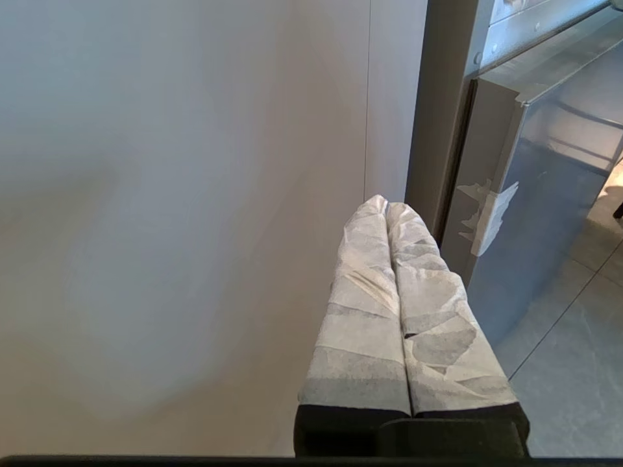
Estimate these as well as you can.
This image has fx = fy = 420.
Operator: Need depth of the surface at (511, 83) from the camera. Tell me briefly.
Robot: Close to 0.387 m.
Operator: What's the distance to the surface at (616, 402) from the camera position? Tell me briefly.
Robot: About 0.912 m from the camera.
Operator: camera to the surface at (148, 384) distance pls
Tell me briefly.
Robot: The surface at (148, 384) sits about 0.360 m away.
